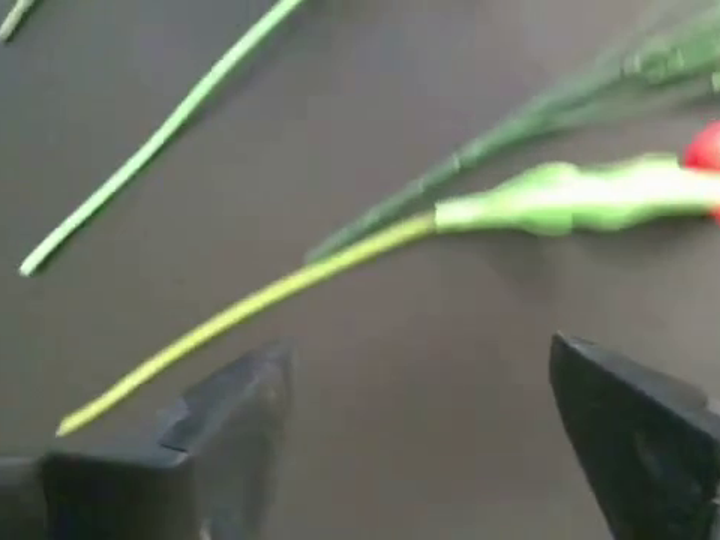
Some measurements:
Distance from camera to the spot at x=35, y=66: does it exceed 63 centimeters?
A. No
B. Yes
A
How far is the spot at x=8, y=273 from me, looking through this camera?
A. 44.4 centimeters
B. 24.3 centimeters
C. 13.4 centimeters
B
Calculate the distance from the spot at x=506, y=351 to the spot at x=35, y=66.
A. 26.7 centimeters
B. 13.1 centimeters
A
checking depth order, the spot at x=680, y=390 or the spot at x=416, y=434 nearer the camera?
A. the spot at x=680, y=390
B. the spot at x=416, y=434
A
